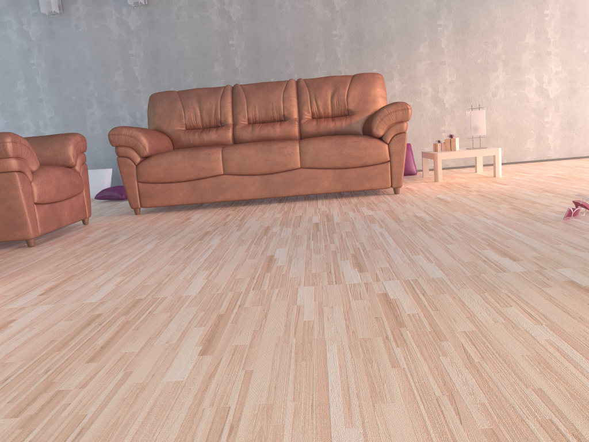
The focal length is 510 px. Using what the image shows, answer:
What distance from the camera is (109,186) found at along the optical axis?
17.1ft

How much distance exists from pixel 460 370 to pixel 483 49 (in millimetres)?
4877

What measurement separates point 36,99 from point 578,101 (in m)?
5.62

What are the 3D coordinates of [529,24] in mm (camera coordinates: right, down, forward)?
(2343, -1959, 5087)

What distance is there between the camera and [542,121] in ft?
17.2

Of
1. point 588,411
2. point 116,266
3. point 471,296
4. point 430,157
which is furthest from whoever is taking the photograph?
point 430,157

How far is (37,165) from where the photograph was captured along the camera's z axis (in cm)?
284

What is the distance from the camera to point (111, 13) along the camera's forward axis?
17.1 feet

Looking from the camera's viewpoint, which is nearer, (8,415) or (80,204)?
(8,415)

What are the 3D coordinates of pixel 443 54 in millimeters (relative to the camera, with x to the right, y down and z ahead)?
(1511, -1685, 5163)

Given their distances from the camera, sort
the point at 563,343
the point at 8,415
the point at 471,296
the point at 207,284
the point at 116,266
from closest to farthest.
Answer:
the point at 8,415 < the point at 563,343 < the point at 471,296 < the point at 207,284 < the point at 116,266

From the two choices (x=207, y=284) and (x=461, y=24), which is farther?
(x=461, y=24)

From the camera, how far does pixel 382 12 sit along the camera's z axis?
16.8 feet

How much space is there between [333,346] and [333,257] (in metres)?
0.84

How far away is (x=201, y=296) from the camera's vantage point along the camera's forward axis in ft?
5.33

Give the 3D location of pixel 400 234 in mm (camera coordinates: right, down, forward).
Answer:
(476, 61, 2300)

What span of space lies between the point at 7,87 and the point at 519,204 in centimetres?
514

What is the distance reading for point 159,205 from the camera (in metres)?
3.75

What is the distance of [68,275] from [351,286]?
1.19 meters

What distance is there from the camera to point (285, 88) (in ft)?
14.2

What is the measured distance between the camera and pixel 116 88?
17.5 feet

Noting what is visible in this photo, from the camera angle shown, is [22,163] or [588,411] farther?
[22,163]

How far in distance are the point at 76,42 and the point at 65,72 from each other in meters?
0.33
